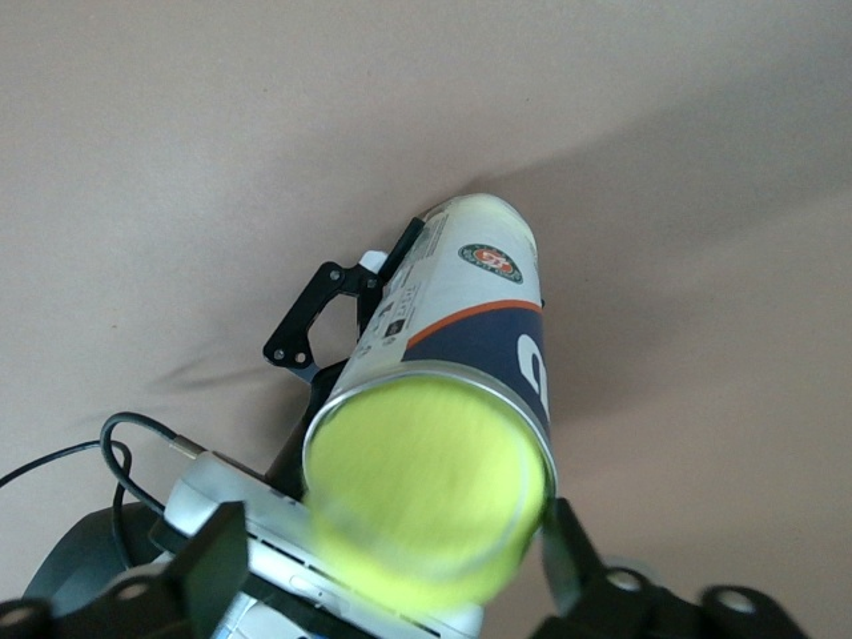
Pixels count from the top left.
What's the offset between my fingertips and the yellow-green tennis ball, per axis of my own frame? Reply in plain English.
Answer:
Shift 9 mm right, 23 mm up and 24 mm back.
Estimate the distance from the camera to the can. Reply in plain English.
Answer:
Depth: 166 mm.
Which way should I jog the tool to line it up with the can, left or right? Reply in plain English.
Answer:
I'm going with right.
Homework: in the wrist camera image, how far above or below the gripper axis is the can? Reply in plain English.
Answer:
Move 61 mm up.
